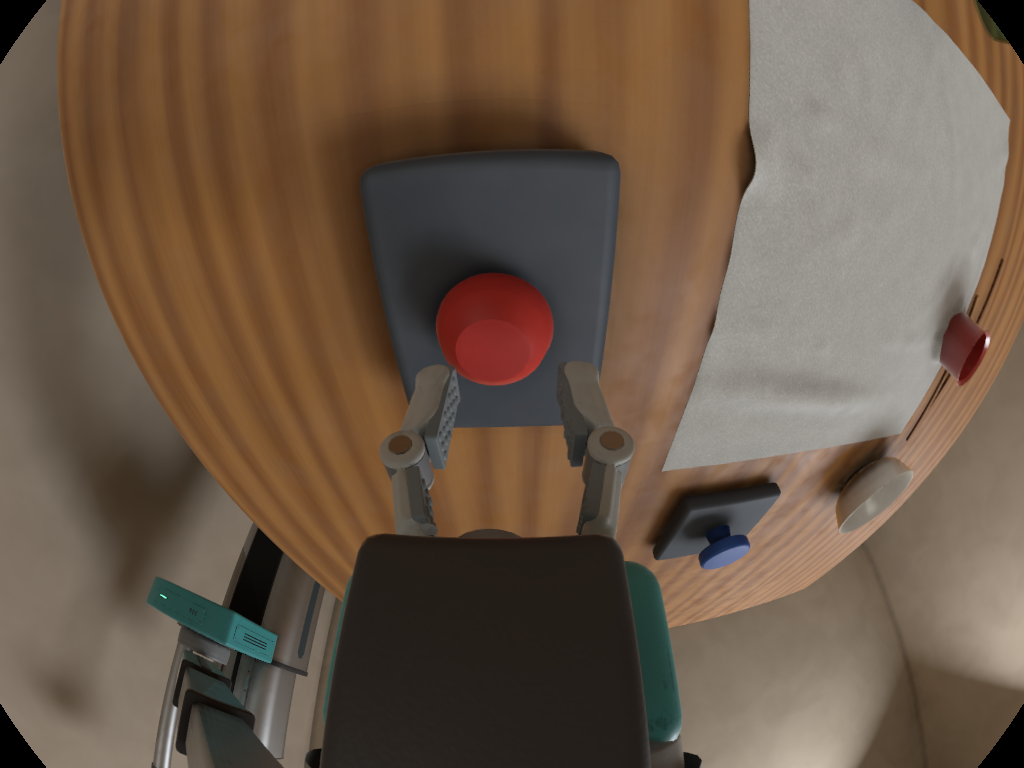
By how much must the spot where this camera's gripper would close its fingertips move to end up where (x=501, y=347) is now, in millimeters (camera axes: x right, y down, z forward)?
(-3, -20, 24)

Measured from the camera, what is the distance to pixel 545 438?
0.877 ft

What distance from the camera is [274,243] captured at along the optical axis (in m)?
0.169

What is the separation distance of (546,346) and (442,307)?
47mm

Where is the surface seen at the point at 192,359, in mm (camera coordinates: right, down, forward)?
(-264, -20, 218)

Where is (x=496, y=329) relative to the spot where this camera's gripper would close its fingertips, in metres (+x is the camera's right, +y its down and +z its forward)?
(-0.004, -0.026, 0.018)

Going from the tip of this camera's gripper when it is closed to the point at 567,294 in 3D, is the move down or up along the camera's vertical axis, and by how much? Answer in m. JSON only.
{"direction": "up", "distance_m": 0.045}

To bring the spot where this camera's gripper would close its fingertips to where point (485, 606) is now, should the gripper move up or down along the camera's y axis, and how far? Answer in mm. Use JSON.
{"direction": "down", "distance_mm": 17}

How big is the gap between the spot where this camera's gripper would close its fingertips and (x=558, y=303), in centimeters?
6.2

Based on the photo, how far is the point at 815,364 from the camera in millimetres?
221

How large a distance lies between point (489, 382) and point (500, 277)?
45mm

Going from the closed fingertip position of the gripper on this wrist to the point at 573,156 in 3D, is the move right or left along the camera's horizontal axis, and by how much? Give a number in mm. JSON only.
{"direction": "right", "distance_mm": 26}

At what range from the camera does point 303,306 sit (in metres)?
0.196

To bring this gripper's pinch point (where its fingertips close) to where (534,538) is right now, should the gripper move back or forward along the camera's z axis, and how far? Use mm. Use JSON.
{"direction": "back", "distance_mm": 81}

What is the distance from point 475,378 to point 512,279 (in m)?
0.045

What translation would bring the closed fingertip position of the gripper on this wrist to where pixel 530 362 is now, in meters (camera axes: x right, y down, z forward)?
(0.009, -0.014, 0.030)

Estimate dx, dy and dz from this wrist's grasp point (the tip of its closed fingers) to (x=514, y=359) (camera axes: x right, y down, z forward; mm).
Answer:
(3, -15, 27)

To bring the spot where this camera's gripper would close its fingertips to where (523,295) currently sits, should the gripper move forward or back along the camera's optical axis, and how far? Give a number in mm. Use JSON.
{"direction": "forward", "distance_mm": 20}

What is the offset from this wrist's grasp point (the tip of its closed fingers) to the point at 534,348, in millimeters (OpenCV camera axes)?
(11, -19, 26)

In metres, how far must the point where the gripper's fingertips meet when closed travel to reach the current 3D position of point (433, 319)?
0.067
